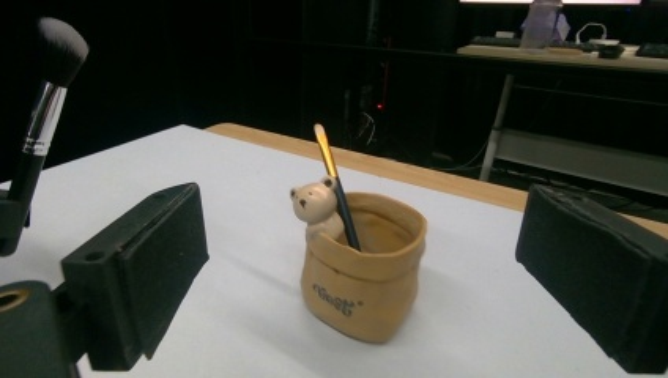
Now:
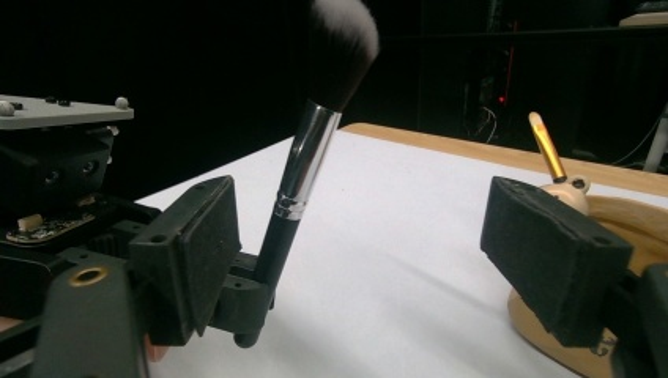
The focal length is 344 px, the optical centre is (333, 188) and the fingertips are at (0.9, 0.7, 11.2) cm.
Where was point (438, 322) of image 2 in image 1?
[246, 304]
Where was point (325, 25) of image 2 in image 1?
[45, 38]
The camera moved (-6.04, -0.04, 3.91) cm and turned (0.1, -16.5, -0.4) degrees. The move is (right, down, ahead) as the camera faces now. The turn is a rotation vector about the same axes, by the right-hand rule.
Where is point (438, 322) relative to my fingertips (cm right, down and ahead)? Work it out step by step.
In image 1: (246, 304)
Lens distortion: small
Corrected for the turn = (246, 304) rotated by (-0.1, 16.5, 0.4) degrees = (346, 301)
Shift in x = 346 - 438 = -92 px
Pixels from centre = 346 - 333 = 13 px
Depth = (focal length · move right - pixels from centre · move ahead) / shift = (344 · (-6.04) - 13 · 3.91) / (-92) = (-2077.76 - 50.83) / (-92) = -2128.59 / (-92) = 23.1 cm
Right of the camera = (x - centre x) · depth / focal length = (438 - 333) · 23.1 / 344 = 7.1 cm
Down from the camera = (y - centre y) · depth / focal length = (322 - 188) · 23.1 / 344 = 9.0 cm
Offset = (right, down, depth) - fingertips = (7.1, 9.0, 23.1) - (0.9, 0.7, 11.2) = (6.2, 8.3, 11.9) cm
Between the fingers? no
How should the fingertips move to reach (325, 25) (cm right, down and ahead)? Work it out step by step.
In image 1: (45, 38)
Lens distortion: small
Corrected for the turn = (45, 38) rotated by (-0.1, 16.5, 0.4) degrees = (185, 62)
Shift in x = 185 - 325 = -140 px
Pixels from centre = 185 - 333 = -148 px
Depth = (focal length · move right - pixels from centre · move ahead) / shift = (344 · (-6.04) - (-148) · 3.91) / (-140) = (-2077.76 - (-578.68)) / (-140) = -1499.08 / (-140) = 10.7 cm
Right of the camera = (x - centre x) · depth / focal length = (325 - 333) · 10.7 / 344 = -0.2 cm
Down from the camera = (y - centre y) · depth / focal length = (25 - 188) · 10.7 / 344 = -5.1 cm
Offset = (right, down, depth) - fingertips = (-0.2, -5.1, 10.7) - (0.9, 0.7, 11.2) = (-1.1, -5.8, -0.5) cm
Between the fingers? no
